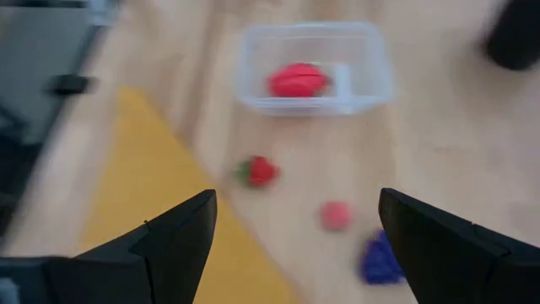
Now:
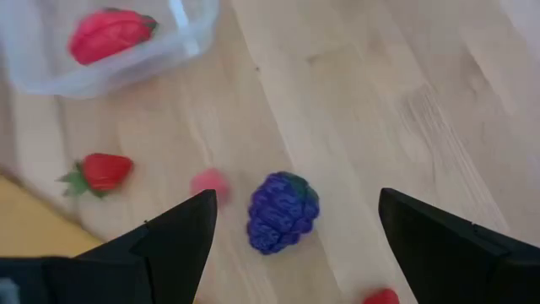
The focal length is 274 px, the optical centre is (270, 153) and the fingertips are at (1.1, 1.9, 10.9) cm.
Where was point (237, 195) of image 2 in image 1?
[354, 228]
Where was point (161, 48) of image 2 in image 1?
[325, 103]
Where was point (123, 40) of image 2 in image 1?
[308, 88]
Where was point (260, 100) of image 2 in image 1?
[389, 164]
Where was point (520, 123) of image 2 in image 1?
out of view
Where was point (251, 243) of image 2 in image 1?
[360, 271]
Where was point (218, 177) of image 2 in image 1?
[346, 209]
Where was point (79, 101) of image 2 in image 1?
[254, 115]
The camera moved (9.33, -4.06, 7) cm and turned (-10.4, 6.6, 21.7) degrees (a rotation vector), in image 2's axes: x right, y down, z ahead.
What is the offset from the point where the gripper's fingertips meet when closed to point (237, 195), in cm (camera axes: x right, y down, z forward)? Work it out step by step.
Match in image 1: (354, 228)
Lens distortion: small
Without the rotation = (354, 228) rotated by (10.4, -6.6, -21.7) degrees = (331, 148)
Disparity in x = 331 - 237 = 94 px
Pixels from centre = 331 - 270 = 61 px
Depth = (focal length · move right - pixels from centre · move ahead) / disparity = (274 · 9.33 - 61 · 7) / 94 = (2556.42 - 427) / 94 = 2129.42 / 94 = 22.7 cm
Right of the camera = (x - centre x) · depth / focal length = (237 - 270) · 22.7 / 274 = -2.7 cm
Down from the camera = (y - centre y) · depth / focal length = (195 - 153) · 22.7 / 274 = 3.5 cm
From the fingertips = (right, down, depth) - fingertips = (-2.7, 3.5, 22.7) - (1.1, 1.9, 10.9) = (-3.8, 1.6, 11.8) cm
Is that point where the fingertips would close? no
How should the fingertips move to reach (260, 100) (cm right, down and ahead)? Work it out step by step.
Match in image 1: (389, 164)
Lens distortion: small
Without the rotation = (389, 164) rotated by (10.4, -6.6, -21.7) degrees = (343, 77)
Disparity in x = 343 - 260 = 83 px
Pixels from centre = 343 - 270 = 73 px
Depth = (focal length · move right - pixels from centre · move ahead) / disparity = (274 · 9.33 - 73 · 7) / 83 = (2556.42 - 511) / 83 = 2045.42 / 83 = 24.6 cm
Right of the camera ≈ -1.0 cm
Down from the camera ≈ -4.9 cm
From the fingertips = (right, down, depth) - fingertips = (-1.0, -4.9, 24.6) - (1.1, 1.9, 10.9) = (-2.1, -6.8, 13.7) cm
Is that point where the fingertips would close? no
